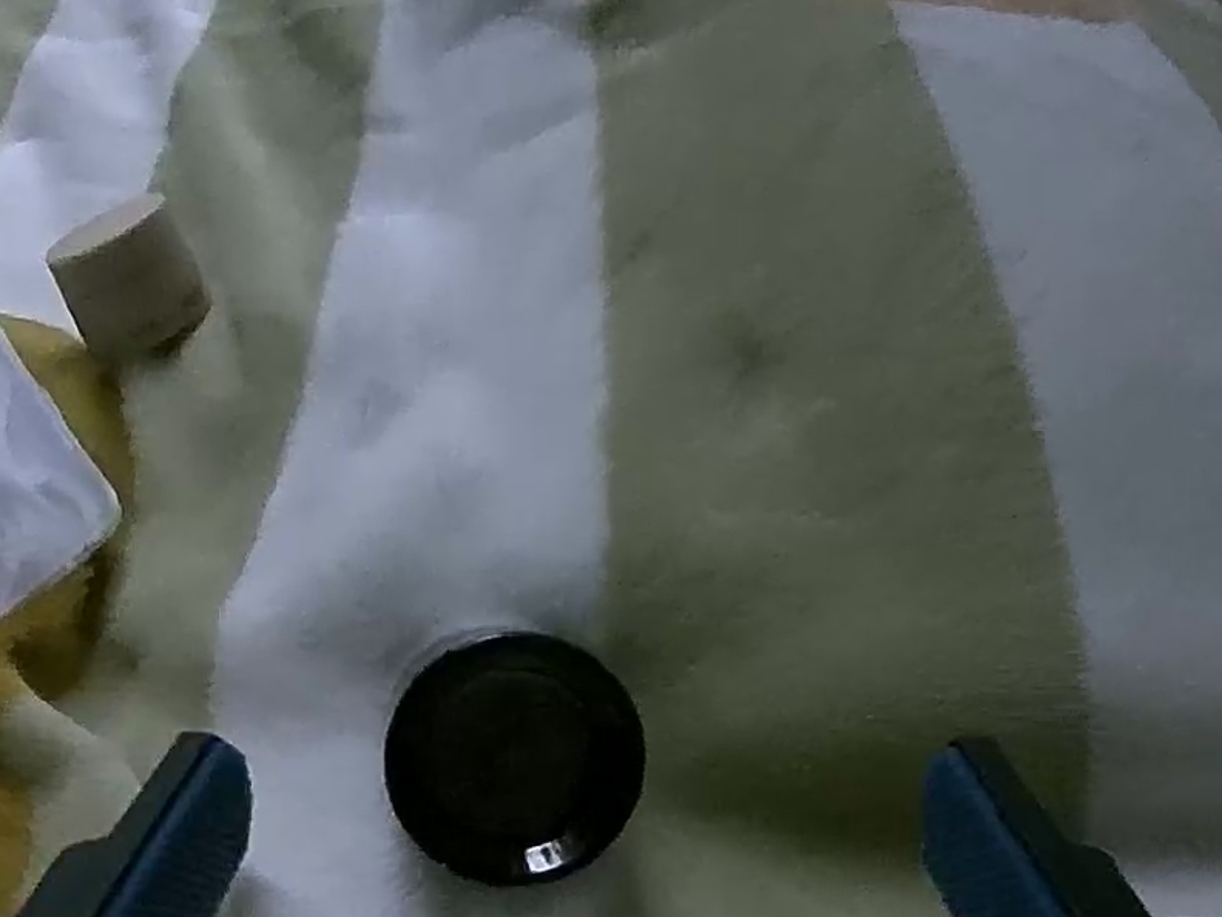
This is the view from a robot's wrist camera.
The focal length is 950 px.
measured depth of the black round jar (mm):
123
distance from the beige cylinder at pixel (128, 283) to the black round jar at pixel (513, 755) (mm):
139
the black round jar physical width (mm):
36
